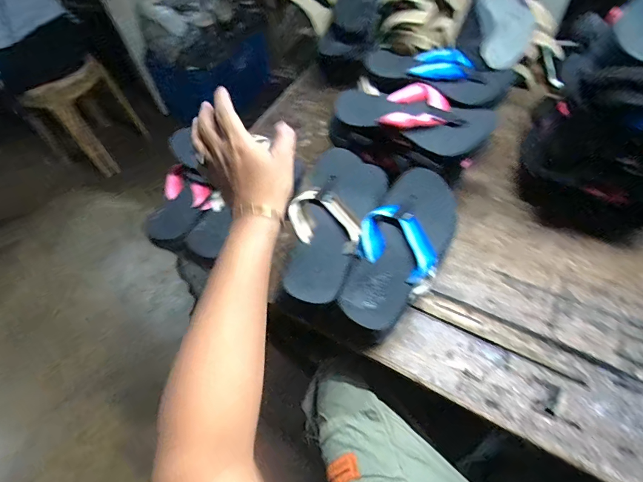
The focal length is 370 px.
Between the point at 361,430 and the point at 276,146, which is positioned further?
the point at 361,430

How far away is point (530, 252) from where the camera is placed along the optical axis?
58.1 centimetres

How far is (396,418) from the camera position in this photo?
53.5 cm

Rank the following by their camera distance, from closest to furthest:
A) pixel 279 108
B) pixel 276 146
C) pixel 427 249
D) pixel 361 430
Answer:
pixel 276 146
pixel 427 249
pixel 361 430
pixel 279 108

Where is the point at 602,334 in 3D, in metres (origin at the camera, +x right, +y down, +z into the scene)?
(0.388, 0.130, 0.505)

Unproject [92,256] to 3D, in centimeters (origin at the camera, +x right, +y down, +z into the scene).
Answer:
(-89.5, 6.0, 142.6)

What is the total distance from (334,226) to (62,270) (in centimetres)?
135.9

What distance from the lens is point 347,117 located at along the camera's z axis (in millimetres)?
580

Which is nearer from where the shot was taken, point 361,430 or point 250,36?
point 361,430

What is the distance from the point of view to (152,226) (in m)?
0.61

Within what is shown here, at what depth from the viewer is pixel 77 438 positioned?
111.3cm

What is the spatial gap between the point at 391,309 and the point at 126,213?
1.43 m

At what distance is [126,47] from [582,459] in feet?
6.76

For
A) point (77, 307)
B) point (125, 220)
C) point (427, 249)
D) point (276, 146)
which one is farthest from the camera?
point (125, 220)

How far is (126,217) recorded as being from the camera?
5.011 feet

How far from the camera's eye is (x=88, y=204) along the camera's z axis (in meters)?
1.48

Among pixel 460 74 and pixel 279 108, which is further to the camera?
pixel 279 108

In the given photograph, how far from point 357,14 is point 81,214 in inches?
50.90

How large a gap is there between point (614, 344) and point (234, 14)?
1.89 metres

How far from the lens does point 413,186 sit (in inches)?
20.46

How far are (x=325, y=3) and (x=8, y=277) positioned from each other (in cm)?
144.8

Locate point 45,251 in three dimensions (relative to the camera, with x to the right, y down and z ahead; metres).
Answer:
(-1.048, 0.040, 1.387)

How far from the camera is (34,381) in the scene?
121.8 cm
